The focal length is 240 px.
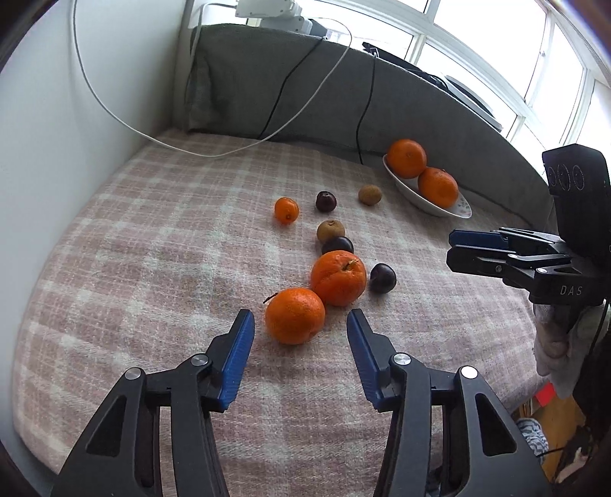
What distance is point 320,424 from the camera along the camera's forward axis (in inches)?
4.32

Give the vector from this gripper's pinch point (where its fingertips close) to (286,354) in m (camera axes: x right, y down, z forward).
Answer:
(-0.009, 0.028, 0.007)

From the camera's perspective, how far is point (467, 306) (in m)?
0.205

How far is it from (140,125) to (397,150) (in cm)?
37.5

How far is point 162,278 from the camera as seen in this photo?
0.488ft

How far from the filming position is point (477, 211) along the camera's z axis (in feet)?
1.401

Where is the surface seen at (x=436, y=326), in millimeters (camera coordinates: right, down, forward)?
(122, 65, 180)

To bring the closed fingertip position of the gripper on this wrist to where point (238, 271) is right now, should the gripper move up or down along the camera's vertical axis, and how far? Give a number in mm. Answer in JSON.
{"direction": "up", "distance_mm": 22}

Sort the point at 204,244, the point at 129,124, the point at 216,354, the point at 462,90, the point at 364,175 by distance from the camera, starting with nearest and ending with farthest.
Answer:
the point at 216,354
the point at 204,244
the point at 129,124
the point at 364,175
the point at 462,90

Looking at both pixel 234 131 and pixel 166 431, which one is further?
pixel 234 131

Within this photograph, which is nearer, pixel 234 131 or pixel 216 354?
pixel 216 354

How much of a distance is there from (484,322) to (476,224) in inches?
10.41

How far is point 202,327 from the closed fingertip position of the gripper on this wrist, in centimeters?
6.3

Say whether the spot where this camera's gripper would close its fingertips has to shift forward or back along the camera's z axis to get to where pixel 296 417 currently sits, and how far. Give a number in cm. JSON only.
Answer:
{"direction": "back", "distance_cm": 1.9}

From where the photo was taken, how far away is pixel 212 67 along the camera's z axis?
27.1 cm

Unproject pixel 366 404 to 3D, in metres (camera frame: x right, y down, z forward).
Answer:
(0.042, 0.096, 0.124)

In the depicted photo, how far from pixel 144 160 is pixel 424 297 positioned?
1.200ft

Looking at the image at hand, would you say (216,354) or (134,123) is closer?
(216,354)

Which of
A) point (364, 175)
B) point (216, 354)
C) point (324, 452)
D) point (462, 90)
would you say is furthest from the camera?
point (462, 90)

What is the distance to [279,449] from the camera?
0.095 meters

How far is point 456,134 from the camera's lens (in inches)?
13.61

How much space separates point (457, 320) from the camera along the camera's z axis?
19.0 centimetres

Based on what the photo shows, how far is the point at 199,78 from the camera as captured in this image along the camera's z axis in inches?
10.60

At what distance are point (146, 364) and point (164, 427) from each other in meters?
0.039

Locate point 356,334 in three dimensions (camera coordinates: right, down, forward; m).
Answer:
(0.024, 0.036, 0.097)

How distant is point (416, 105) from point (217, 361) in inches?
17.67

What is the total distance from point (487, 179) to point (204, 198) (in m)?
0.587
